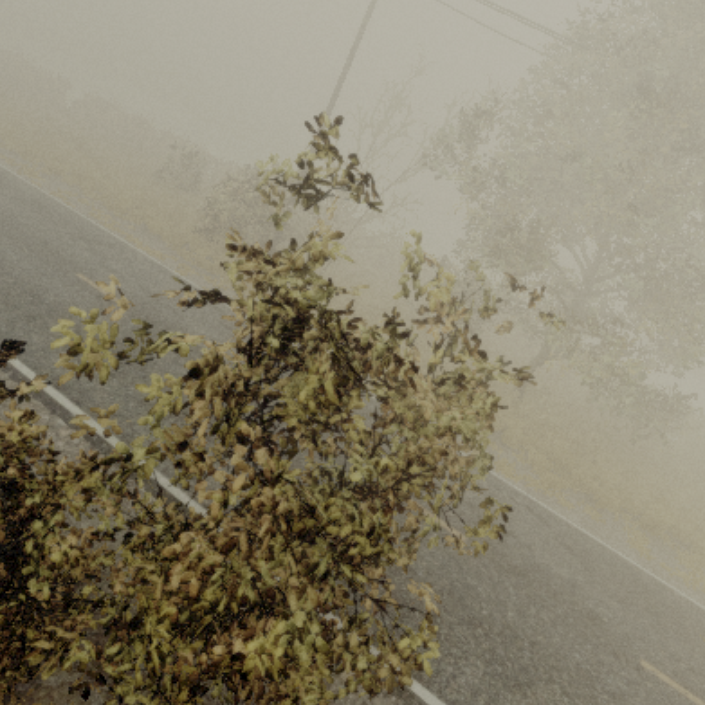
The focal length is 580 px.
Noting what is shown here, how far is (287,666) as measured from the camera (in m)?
5.54

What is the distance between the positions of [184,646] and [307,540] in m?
1.40

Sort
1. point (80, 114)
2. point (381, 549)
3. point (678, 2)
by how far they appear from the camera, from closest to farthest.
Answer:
point (381, 549) < point (678, 2) < point (80, 114)

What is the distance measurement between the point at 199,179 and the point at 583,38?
18.7m

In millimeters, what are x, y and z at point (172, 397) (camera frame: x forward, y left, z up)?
(4855, 1489, -362)

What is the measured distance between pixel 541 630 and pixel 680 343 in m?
13.5

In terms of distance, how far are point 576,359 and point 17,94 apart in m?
33.6

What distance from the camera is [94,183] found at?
23.4 meters

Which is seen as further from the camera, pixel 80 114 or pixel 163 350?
pixel 80 114

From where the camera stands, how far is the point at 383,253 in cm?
3332

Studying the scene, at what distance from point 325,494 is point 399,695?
13.7 ft

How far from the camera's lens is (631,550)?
1418 cm

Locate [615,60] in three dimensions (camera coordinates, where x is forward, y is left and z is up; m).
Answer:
(15.17, -7.19, 7.98)

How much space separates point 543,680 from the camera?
8.85 metres

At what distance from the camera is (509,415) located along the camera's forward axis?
1822 cm

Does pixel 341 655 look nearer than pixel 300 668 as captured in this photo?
Yes

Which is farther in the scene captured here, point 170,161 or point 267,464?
point 170,161

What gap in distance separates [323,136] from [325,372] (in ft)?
6.09

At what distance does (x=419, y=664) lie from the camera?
546 cm

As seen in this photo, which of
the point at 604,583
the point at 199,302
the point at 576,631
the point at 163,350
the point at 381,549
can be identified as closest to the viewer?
the point at 163,350

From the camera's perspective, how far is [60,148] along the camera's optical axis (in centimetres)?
2650
